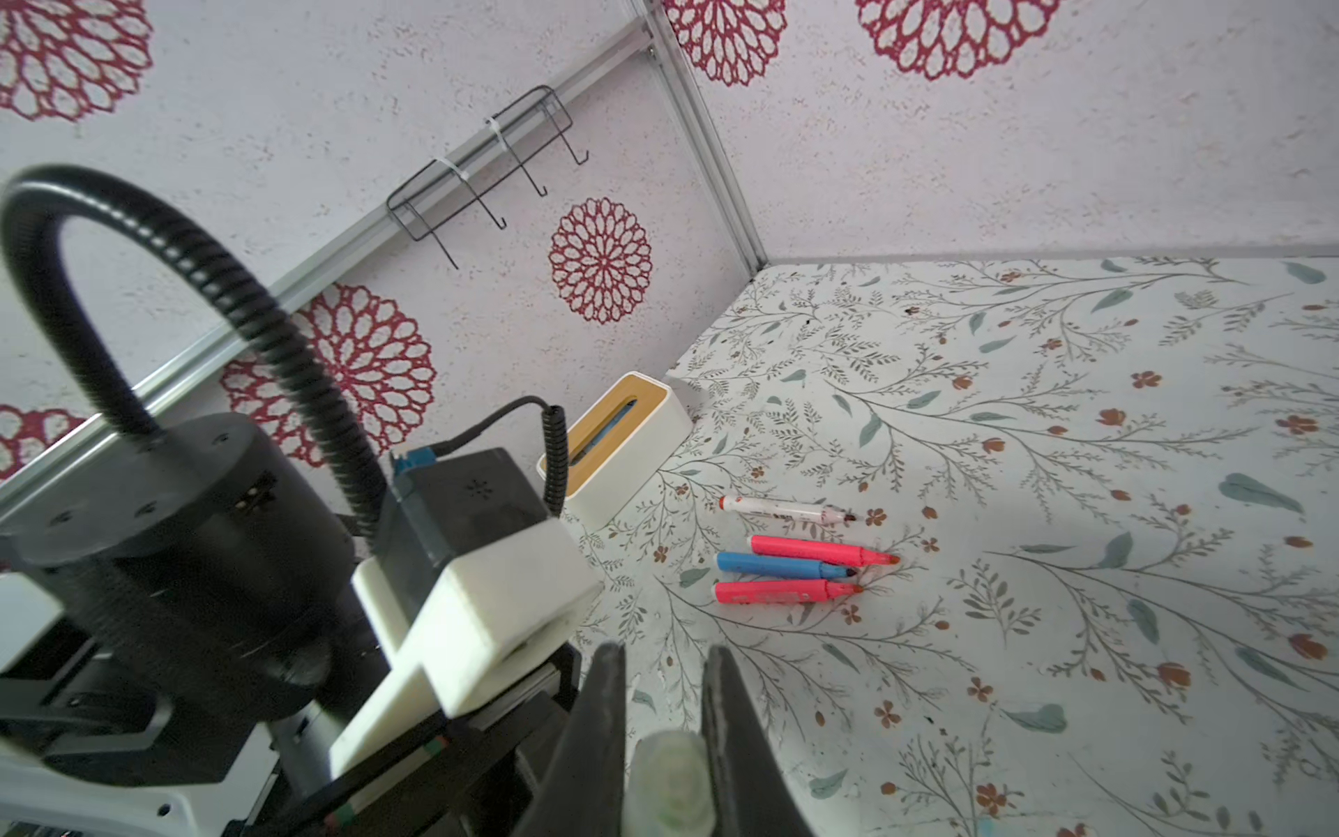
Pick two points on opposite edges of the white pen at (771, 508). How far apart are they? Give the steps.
Real size ≈ 12.6 cm
Endpoints: (719, 502), (856, 519)
Size in the image = √((856 − 719)² + (519 − 502)²) = 138 px
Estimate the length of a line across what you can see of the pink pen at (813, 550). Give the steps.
Real size ≈ 11.6 cm
Endpoints: (750, 543), (898, 561)
Size in the image = √((898 − 750)² + (561 − 543)²) = 149 px
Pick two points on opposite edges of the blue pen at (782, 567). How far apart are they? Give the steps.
Real size ≈ 11.5 cm
Endpoints: (716, 561), (853, 574)
Size in the image = √((853 − 716)² + (574 − 561)²) = 138 px
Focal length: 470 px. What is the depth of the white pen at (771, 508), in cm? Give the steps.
Distance = focal length × real size / size in the image = 470 × 12.6 / 138 = 42.9 cm
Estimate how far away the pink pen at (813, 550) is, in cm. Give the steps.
Distance = focal length × real size / size in the image = 470 × 11.6 / 149 = 36.6 cm
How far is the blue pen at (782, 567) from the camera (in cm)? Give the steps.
Distance = focal length × real size / size in the image = 470 × 11.5 / 138 = 39.2 cm
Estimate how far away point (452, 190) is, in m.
0.557
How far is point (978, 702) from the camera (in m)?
0.272
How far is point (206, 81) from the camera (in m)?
0.447
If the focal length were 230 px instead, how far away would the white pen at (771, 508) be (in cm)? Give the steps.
Distance = focal length × real size / size in the image = 230 × 12.6 / 138 = 21.0 cm
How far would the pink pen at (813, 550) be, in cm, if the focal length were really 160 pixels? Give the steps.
Distance = focal length × real size / size in the image = 160 × 11.6 / 149 = 12.5 cm
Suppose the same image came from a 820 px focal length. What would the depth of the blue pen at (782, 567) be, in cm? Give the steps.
Distance = focal length × real size / size in the image = 820 × 11.5 / 138 = 68.3 cm
